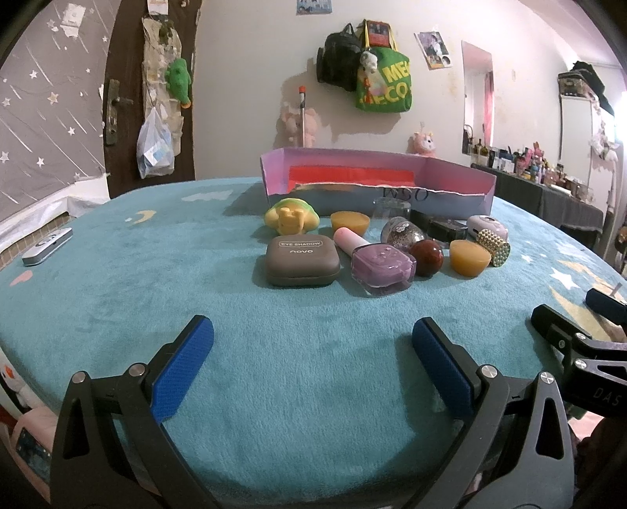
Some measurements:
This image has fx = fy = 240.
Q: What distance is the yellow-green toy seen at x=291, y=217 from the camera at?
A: Roughly 19.8cm.
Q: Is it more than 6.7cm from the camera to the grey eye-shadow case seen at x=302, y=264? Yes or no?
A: Yes.
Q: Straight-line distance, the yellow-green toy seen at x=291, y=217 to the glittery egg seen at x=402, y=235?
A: Roughly 9.0cm.
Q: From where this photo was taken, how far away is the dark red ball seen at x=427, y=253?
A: Roughly 15.4cm.
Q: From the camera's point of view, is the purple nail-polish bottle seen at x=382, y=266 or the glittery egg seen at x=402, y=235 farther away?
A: The glittery egg.
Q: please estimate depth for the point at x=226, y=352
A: Roughly 10.1cm.
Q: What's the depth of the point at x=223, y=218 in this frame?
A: Roughly 27.0cm.
